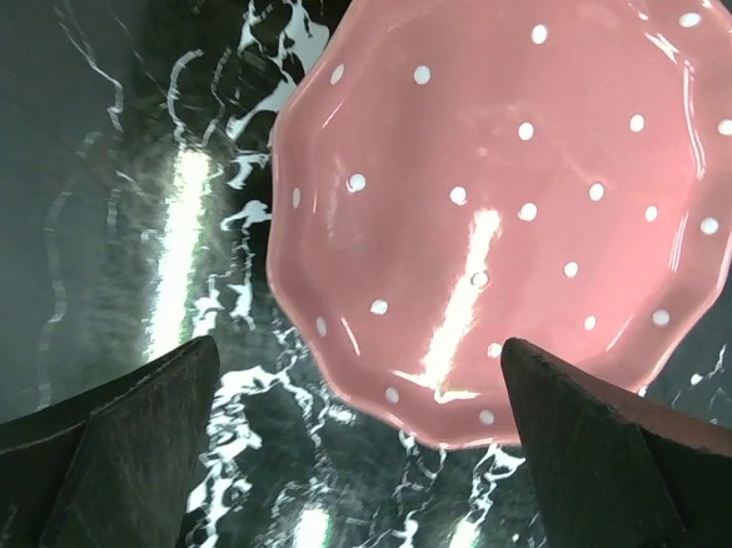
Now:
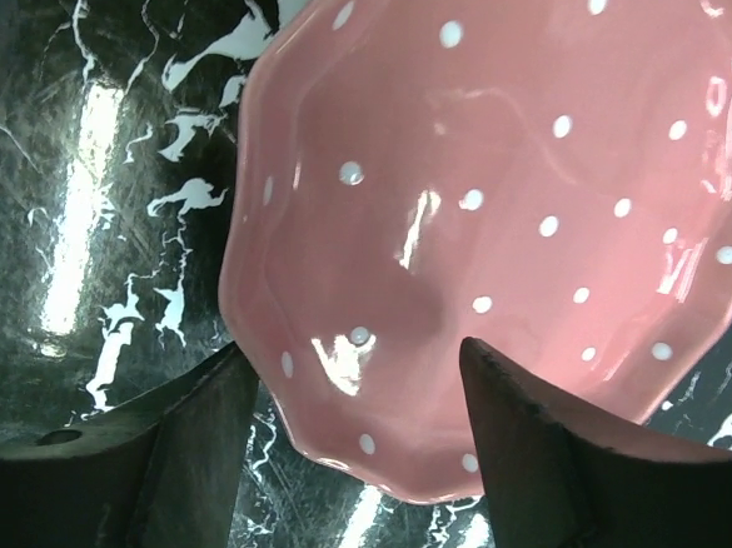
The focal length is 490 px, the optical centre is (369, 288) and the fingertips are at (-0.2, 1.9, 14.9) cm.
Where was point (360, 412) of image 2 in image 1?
[384, 368]
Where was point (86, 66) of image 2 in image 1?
[177, 130]
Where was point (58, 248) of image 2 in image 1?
[161, 258]
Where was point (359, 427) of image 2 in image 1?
[384, 381]
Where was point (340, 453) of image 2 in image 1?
[369, 400]
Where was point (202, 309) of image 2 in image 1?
[265, 300]
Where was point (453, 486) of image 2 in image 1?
[474, 435]
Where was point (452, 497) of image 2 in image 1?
[474, 444]
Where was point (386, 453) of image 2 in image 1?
[409, 404]
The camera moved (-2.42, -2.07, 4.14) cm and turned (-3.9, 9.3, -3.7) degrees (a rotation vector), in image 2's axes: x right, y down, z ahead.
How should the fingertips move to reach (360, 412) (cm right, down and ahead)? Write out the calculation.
Match in image 1: (384, 368)
Lens distortion: small
Corrected for the turn = (384, 368) rotated by (3.9, -9.3, 3.7) degrees = (300, 333)
Disparity in y = 333 − 412 = -79 px
Pixels from centre = 333 − 288 = 45 px
Depth = (focal length × move down − pixels from centre × move ahead) ÷ disparity = (490 × (-2.07) − 45 × 4.14) ÷ (-79) = (-1014.3 − 186.3) ÷ (-79) = -1200.6 ÷ (-79) = 15.2 cm
Right of the camera = (x − centre x) × depth ÷ focal length = (360 − 369) × 15.2 ÷ 490 = -0.3 cm
Down from the camera = (y − centre y) × depth ÷ focal length = (412 − 288) × 15.2 ÷ 490 = 3.8 cm
Offset = (right, down, depth) − fingertips = (-0.3, 3.8, 15.2) − (-0.2, 1.9, 14.9) = (-0.1, 1.9, 0.3) cm
Between the fingers? maybe
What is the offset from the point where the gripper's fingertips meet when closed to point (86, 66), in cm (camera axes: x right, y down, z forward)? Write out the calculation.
Match in image 1: (177, 130)
Lens distortion: small
Corrected for the turn = (177, 130) rotated by (3.9, -9.3, 3.7) degrees = (85, 61)
Disparity in y = 61 − 66 = -5 px, too small to triangulate
Depth by eye ≈ 13.1 cm
Right of the camera = (x − centre x) × depth ÷ focal length = (86 − 369) × 13.1 ÷ 490 = -7.6 cm
Down from the camera = (y − centre y) × depth ÷ focal length = (66 − 288) × 13.1 ÷ 490 = -5.9 cm
Offset = (right, down, depth) − fingertips = (-7.6, -5.9, 13.1) − (-0.2, 1.9, 14.9) = (-7.4, -7.8, -1.8) cm
Between the fingers? no
